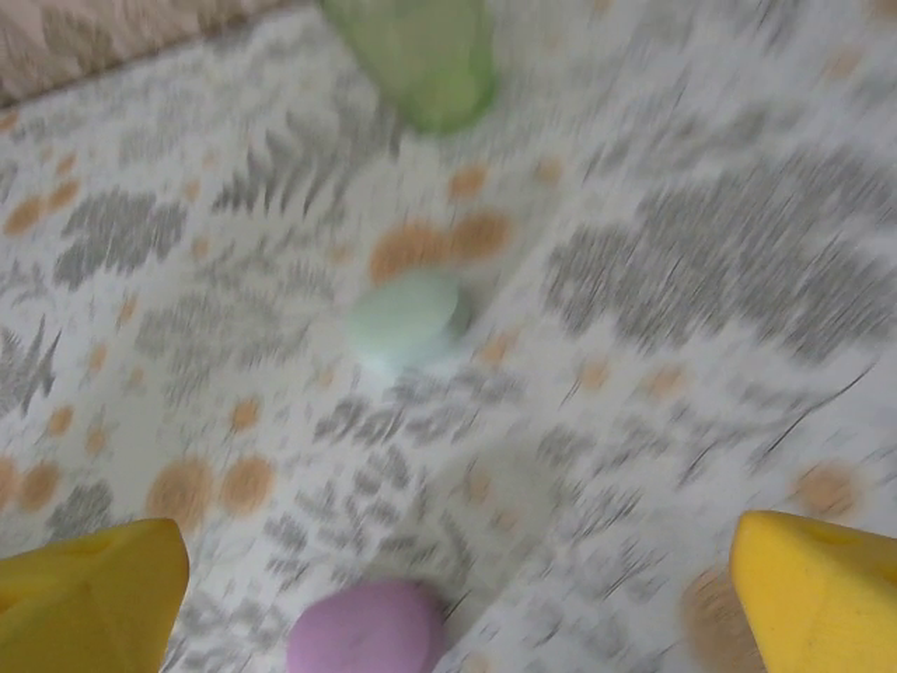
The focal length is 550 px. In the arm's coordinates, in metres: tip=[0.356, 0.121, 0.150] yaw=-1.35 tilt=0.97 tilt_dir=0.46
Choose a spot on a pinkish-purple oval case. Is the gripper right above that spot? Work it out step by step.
Pinkish-purple oval case: at (374, 627)
Spot straight below the gripper: (574, 589)
Offset right in the image ≈ -0.069 m
Offset up in the image ≈ -0.012 m
Image right, in the arm's axes = (cos(yaw), sin(yaw)) = (cos(-1.35), sin(-1.35)) = (0.219, -0.976)
Image up, in the arm's axes = (-sin(yaw), cos(yaw)) = (0.976, 0.219)
Move = offset right · image right + offset up · image up = -0.069 · (0.219, -0.976) + (-0.012) · (0.976, 0.219) = (-0.027, 0.065) m
Target = tip + move = (0.356, 0.121) + (-0.027, 0.065) = (0.329, 0.186) m
Distance to move = √((-0.027)² + 0.065²) = 0.070 m
Lined up (within 0.02 m)? 0.070 ≥ 0.02, so no
